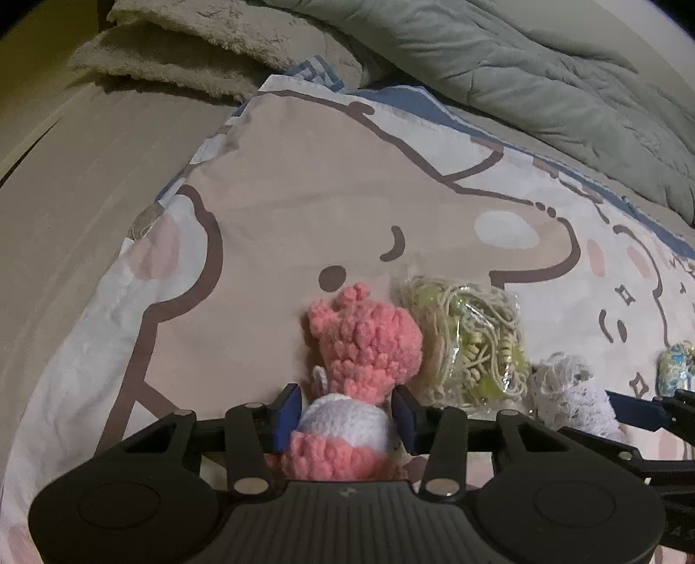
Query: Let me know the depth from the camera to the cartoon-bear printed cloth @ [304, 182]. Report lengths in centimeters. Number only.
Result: 23.7
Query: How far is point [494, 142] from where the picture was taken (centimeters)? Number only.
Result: 32.0
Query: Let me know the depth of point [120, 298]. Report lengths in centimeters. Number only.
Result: 15.4
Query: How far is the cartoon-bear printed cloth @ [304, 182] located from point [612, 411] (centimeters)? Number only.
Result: 27.3
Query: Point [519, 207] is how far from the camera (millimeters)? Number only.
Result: 272
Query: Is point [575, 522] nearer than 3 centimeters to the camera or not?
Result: No
